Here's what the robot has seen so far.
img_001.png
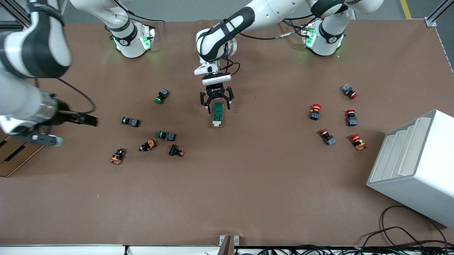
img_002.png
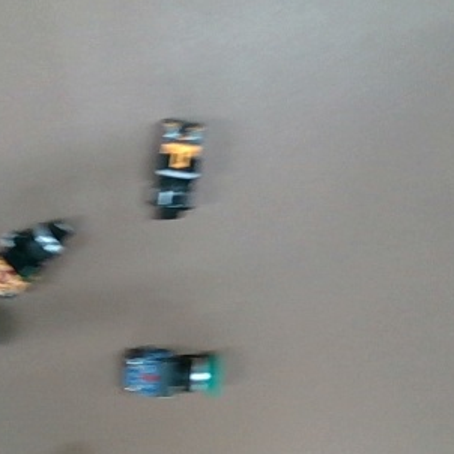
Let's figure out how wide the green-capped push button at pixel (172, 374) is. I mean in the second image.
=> 1.6 in
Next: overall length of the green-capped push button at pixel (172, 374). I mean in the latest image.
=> 3.3 in
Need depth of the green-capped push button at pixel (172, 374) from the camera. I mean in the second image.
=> 19.3 in
